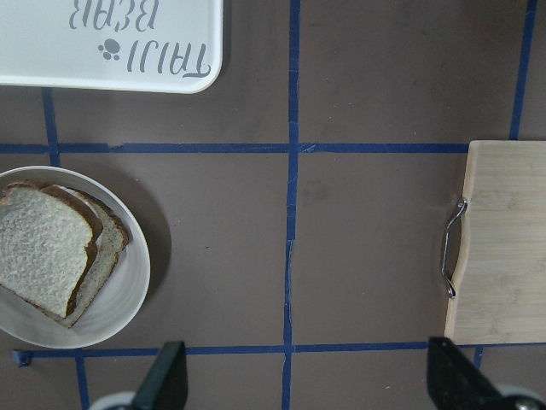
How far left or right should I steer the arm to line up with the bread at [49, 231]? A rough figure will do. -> left by 23 centimeters
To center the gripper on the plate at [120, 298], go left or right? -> left
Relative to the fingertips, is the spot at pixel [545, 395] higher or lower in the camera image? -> lower
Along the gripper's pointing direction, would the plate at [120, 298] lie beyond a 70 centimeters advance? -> no
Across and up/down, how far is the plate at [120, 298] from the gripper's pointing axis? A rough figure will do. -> left by 18 centimeters; down by 8 centimeters
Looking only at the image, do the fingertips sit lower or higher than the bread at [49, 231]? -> lower
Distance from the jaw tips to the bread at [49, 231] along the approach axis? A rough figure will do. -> about 22 centimeters
